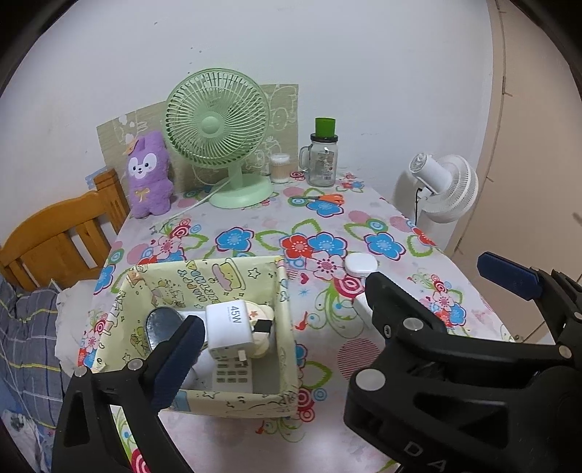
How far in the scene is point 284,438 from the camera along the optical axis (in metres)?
0.177

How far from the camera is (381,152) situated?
0.725 meters

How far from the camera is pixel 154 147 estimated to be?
17.49 inches

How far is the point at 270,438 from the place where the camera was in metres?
0.177

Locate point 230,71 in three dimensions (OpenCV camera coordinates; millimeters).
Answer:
(-111, -325, 286)

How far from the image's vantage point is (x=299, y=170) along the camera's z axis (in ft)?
2.239

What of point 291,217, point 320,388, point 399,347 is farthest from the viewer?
point 291,217

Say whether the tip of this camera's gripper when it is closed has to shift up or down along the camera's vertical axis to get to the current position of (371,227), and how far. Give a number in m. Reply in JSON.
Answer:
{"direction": "up", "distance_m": 0.091}

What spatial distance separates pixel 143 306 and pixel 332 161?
0.527 meters

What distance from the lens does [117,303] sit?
0.616 feet

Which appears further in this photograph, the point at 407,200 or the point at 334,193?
the point at 407,200

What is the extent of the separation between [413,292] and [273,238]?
0.883ft

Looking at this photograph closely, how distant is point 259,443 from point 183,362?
174 mm

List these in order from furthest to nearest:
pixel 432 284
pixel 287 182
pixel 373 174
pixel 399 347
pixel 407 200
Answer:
pixel 407 200, pixel 373 174, pixel 287 182, pixel 432 284, pixel 399 347

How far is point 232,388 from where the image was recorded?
7.65 inches

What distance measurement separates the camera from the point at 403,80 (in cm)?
53.7

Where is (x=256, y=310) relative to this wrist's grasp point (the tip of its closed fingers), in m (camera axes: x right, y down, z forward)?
(-0.044, 0.033, 0.129)

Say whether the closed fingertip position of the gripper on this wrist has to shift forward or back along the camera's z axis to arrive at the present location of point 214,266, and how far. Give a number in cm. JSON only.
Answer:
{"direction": "forward", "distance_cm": 10.9}

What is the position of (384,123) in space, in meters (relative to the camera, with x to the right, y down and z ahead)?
(0.323, -0.463, 0.649)

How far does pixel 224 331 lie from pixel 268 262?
0.087 m

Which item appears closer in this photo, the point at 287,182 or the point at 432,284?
the point at 432,284

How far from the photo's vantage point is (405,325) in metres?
0.064

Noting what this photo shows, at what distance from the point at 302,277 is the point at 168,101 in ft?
1.361

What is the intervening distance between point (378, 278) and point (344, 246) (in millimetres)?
310

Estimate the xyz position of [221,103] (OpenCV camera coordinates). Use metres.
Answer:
(-0.129, -0.271, 0.321)

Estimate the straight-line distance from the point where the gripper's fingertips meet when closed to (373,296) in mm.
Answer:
50

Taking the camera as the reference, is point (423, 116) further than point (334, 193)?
Yes
